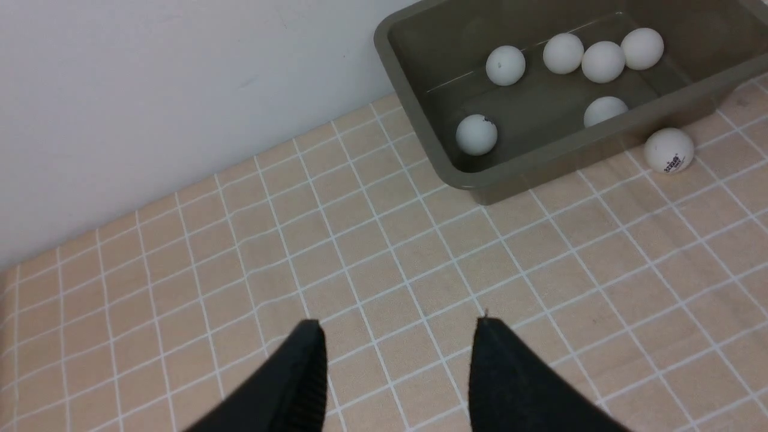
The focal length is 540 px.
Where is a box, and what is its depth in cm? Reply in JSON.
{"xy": [540, 165], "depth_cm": 42.5}
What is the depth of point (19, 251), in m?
0.609
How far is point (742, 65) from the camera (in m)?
0.427
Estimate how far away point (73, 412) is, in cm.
50.1
